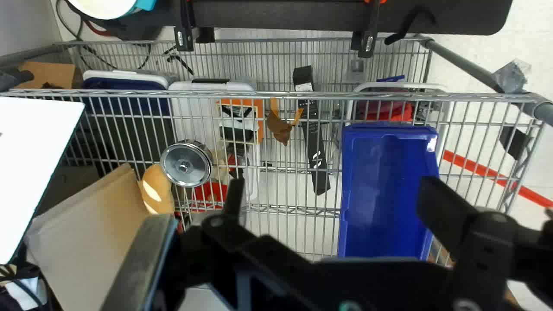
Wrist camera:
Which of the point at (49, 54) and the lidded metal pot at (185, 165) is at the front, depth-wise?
The lidded metal pot at (185, 165).

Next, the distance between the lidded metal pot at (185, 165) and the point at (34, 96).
About 34.6 cm.

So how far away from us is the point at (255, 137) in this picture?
About 102.2 cm.

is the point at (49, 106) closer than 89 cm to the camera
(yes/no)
Yes.

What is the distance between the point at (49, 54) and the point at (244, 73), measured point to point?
About 73.5 cm.

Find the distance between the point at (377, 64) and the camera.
About 109.3 cm.

